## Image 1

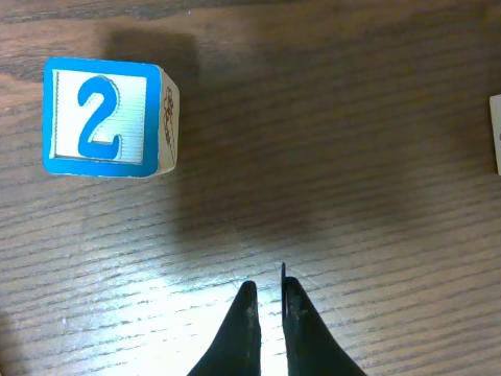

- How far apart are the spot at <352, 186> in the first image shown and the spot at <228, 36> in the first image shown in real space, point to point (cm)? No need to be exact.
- 7 cm
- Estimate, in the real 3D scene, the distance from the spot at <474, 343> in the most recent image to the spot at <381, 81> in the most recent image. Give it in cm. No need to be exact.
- 11 cm
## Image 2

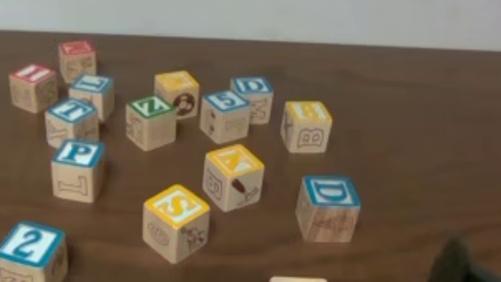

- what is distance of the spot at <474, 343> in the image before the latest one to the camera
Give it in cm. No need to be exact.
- 13 cm
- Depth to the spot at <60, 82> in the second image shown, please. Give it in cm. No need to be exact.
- 48 cm
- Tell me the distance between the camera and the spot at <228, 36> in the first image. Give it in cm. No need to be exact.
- 12 cm
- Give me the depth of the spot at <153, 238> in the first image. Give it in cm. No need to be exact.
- 12 cm
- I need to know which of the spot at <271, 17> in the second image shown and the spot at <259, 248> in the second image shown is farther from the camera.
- the spot at <271, 17> in the second image shown
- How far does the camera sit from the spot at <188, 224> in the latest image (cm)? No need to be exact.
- 31 cm
